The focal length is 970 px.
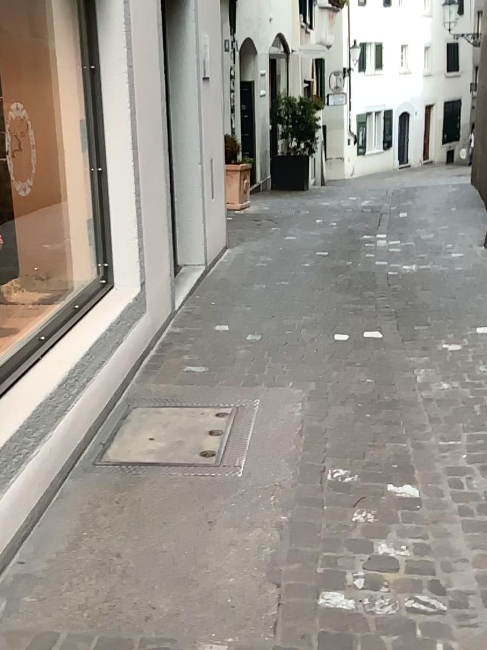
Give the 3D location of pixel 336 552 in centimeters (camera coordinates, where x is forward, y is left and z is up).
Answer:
(303, -29, -71)

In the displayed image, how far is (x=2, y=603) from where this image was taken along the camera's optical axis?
2.70m

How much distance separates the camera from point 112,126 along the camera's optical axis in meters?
4.83

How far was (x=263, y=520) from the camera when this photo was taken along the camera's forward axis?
10.7 feet

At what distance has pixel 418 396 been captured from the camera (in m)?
4.43

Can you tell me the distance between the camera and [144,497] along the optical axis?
11.2 ft

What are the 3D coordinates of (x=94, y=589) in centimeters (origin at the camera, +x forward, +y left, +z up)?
(279, 43, -77)

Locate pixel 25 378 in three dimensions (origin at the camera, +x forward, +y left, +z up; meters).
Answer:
(3.46, 0.78, -0.19)

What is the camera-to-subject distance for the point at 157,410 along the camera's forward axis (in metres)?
4.27

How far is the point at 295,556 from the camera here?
3002 millimetres

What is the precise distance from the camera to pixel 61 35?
4.50 meters

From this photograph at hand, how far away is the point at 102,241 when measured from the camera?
490cm
